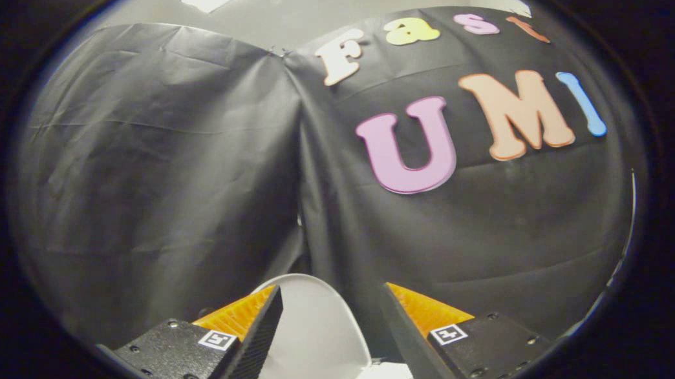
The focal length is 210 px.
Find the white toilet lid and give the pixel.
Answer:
[316, 343]

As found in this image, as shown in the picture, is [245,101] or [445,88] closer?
[445,88]

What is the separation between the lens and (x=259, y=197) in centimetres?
59.0

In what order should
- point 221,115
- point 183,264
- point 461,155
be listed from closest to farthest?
1. point 183,264
2. point 461,155
3. point 221,115

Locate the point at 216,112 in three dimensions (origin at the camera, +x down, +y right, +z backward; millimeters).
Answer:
(-319, -426, -598)

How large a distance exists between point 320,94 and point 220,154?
500 mm

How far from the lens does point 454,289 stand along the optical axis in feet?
1.416

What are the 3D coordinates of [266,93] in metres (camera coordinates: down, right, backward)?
(-0.473, -0.299, -0.760)

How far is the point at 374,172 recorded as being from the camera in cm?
62.8

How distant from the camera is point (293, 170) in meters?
0.723

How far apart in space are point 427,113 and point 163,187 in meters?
0.792

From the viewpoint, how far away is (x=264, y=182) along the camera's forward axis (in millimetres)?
614

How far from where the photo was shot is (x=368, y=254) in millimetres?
585

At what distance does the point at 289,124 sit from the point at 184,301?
748mm

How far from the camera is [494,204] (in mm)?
422

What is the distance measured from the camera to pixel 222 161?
550 millimetres

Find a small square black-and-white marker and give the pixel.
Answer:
(217, 339)

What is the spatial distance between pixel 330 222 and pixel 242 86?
0.725 metres
